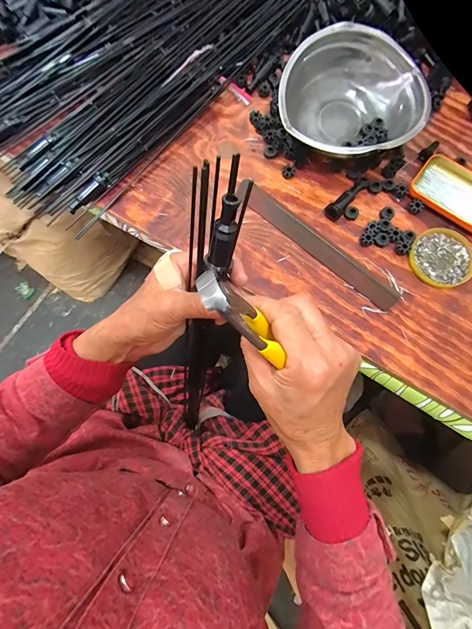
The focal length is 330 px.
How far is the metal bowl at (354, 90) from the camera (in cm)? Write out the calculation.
Opposite edges: (277, 95), (430, 95)
Actual size ≈ 21.6 cm
Size in pixels = 430 − 277 = 153 px
Distance = focal length × actual size / size in pixels = 330 × 21.6 / 153 = 46.6 cm
